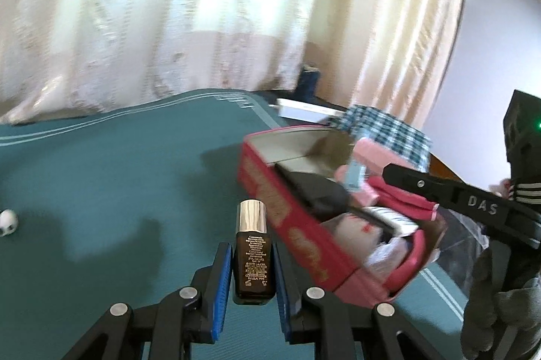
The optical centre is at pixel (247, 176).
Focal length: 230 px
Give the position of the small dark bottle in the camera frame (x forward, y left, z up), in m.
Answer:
(0.106, 0.000, -0.036)
